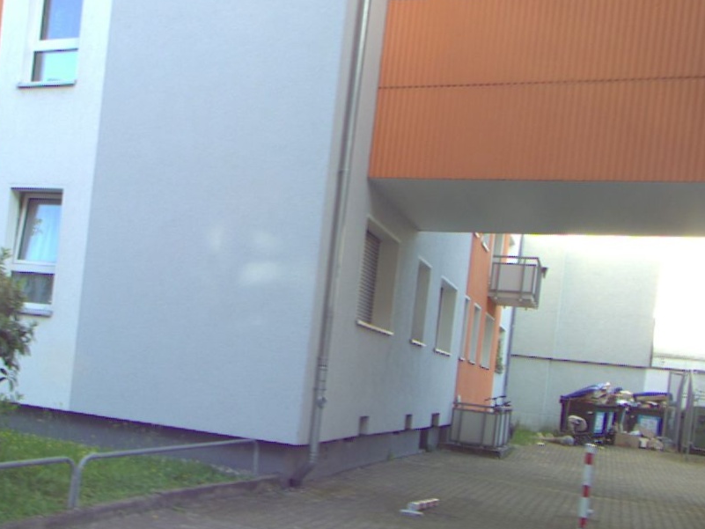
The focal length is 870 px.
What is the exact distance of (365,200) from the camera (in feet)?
37.0

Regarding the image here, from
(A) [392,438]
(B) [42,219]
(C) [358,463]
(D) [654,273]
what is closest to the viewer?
(B) [42,219]

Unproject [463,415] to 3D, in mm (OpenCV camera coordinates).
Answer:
(2375, 3187, 19728)

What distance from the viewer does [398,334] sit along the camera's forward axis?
13.8m

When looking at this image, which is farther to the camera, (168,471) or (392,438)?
(392,438)

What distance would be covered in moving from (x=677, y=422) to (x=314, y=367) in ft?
70.2

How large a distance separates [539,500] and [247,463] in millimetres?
4204

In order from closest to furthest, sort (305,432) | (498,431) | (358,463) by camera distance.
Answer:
(305,432)
(358,463)
(498,431)

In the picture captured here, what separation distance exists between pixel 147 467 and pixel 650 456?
66.6 ft

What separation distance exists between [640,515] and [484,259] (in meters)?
11.5

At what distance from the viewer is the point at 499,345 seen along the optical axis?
1109 inches

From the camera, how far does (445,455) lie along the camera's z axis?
18.1 m

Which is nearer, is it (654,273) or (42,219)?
(42,219)

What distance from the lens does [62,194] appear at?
10.7 m

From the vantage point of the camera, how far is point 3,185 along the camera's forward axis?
1072 cm

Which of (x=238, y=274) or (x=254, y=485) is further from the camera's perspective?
(x=238, y=274)

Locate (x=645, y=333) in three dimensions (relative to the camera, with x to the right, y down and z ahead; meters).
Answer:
(9.29, 2.28, 30.90)

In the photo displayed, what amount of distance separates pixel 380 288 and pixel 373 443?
90.2 inches

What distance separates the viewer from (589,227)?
13265mm

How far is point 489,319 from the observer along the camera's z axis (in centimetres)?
2630

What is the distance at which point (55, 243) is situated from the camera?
1081 cm

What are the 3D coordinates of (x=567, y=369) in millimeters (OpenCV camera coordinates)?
(7073, 3483, 31377)

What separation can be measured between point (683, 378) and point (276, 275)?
24011 millimetres
